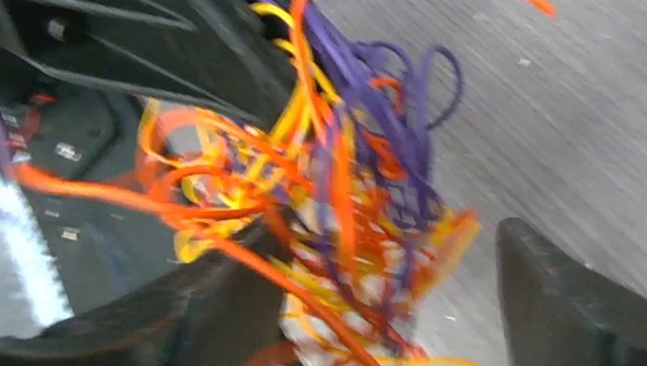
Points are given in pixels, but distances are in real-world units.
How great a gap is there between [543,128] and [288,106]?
152 mm

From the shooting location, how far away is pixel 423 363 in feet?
0.835

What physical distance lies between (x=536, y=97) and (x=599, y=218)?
0.198 ft

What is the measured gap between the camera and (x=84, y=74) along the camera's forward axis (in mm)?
160

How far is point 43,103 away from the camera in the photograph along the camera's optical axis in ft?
1.411

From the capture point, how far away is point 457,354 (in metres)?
0.247

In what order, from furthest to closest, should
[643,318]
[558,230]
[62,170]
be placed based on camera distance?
[62,170]
[558,230]
[643,318]

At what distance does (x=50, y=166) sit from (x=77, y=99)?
48 mm

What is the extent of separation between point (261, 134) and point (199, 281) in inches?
2.43

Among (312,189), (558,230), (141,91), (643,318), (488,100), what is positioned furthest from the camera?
(488,100)

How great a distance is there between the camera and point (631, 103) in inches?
8.97

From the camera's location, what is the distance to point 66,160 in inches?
15.88

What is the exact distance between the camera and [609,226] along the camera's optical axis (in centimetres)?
22.3

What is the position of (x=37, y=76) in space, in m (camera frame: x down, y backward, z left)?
(-0.072, -0.417, 0.190)

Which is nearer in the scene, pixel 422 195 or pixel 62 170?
pixel 422 195

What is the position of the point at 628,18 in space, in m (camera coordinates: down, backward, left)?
(-0.072, -0.235, -0.132)

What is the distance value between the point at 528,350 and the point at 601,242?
13.6 centimetres

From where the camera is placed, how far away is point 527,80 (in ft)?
0.834

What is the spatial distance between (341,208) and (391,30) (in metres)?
0.200

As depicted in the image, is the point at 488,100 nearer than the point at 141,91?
No

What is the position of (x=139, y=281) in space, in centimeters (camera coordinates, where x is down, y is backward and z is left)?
(5.6, -35.3, 10.3)

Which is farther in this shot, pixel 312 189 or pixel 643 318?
pixel 312 189

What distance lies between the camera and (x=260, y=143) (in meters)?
0.143
